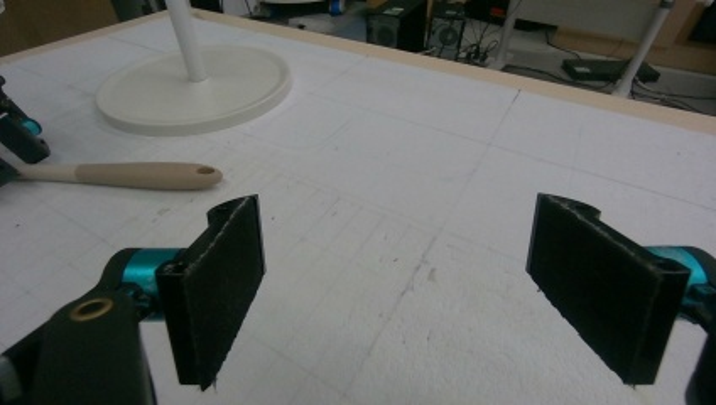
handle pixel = (x=135, y=174)
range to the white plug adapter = Not in frame
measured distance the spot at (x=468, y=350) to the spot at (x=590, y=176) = 20.1 centimeters
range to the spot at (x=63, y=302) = 21.5 centimeters
